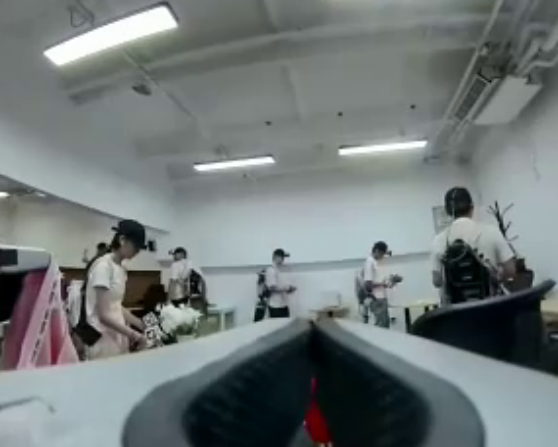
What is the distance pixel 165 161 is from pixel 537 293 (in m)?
6.11

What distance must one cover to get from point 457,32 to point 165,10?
2.94 meters

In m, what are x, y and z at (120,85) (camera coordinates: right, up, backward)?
(-2.118, 1.715, -3.386)

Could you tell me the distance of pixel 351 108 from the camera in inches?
161.08

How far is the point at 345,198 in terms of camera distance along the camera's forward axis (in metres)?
5.48

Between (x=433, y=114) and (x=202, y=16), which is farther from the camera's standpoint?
(x=433, y=114)

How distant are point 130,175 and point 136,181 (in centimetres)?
17.1

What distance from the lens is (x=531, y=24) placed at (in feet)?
5.71

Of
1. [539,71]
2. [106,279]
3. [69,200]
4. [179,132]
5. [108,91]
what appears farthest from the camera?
[179,132]

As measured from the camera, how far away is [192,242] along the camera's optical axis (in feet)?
19.89

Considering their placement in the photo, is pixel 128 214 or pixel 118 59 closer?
pixel 118 59

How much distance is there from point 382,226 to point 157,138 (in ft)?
14.41

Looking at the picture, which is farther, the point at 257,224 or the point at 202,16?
the point at 257,224

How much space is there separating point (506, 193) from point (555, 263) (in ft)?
4.76

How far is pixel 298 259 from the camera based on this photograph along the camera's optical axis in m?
5.54

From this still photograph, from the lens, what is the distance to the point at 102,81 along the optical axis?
3255 millimetres

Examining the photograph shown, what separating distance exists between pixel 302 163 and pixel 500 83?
11.623ft

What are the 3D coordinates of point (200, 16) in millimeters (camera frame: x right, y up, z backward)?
(-872, 2100, -2580)

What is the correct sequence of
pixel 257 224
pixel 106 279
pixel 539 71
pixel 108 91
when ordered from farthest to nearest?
pixel 257 224, pixel 108 91, pixel 539 71, pixel 106 279

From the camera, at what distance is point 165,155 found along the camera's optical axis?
504.3 centimetres

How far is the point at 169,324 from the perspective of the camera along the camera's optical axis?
118.9cm

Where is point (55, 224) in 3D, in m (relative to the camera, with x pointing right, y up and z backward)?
(-4.218, -0.157, -5.030)

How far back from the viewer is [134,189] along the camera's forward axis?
16.503 ft
